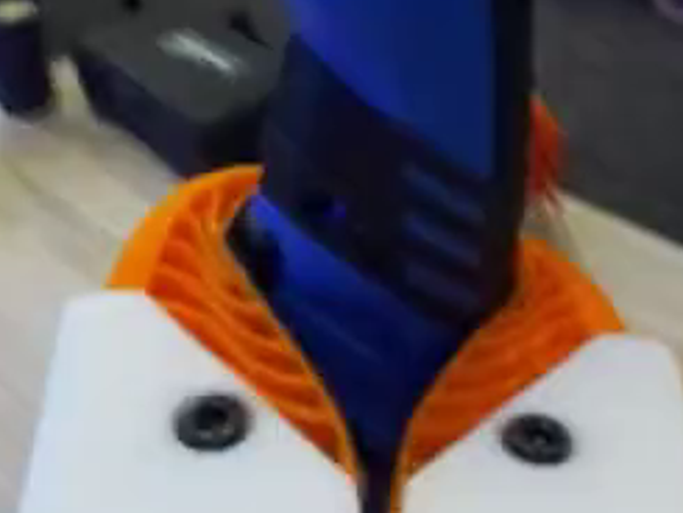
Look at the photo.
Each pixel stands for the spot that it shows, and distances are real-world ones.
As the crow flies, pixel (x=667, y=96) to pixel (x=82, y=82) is 195.2 centimeters.
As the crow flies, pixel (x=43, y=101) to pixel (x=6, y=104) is 3.4 centimeters.
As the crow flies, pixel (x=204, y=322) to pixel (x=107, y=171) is 79.8 centimeters.
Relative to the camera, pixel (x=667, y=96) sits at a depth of 260.6 centimeters.
